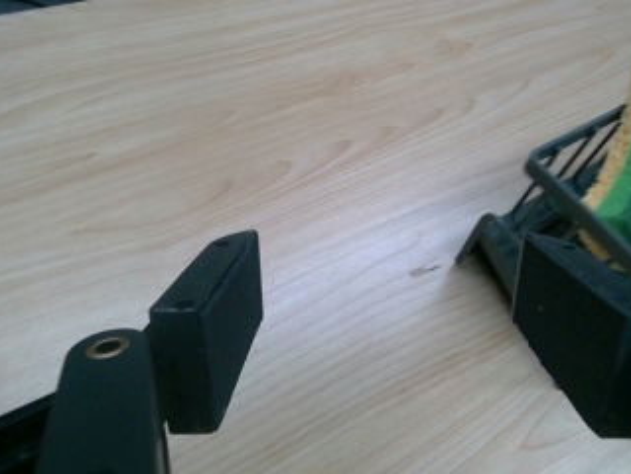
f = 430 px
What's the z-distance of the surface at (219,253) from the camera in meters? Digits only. 0.090
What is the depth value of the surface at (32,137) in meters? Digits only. 0.301
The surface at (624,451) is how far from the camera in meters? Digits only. 0.213
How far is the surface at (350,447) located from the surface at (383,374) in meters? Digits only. 0.041
